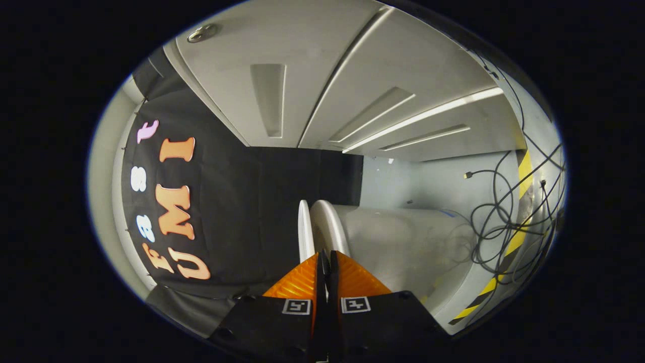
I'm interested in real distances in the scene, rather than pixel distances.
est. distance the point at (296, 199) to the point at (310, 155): 325 millimetres.
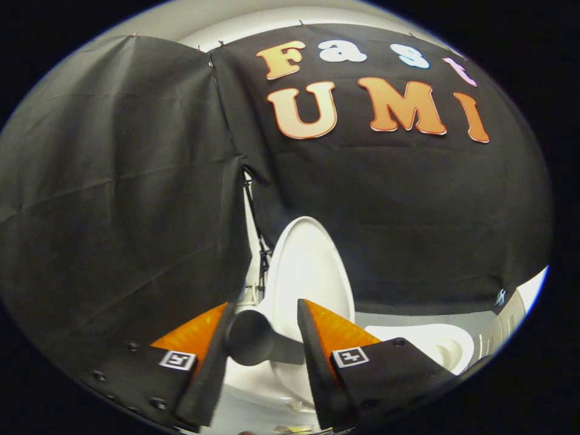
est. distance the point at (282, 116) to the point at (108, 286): 1026 millimetres.
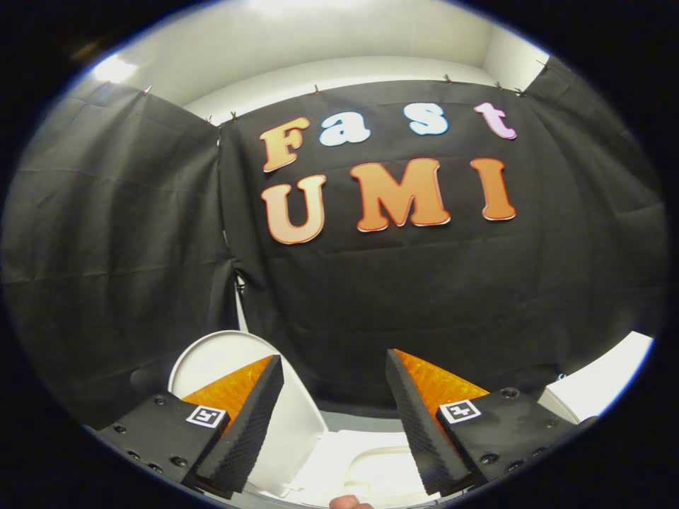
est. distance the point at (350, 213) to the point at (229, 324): 810 millimetres.
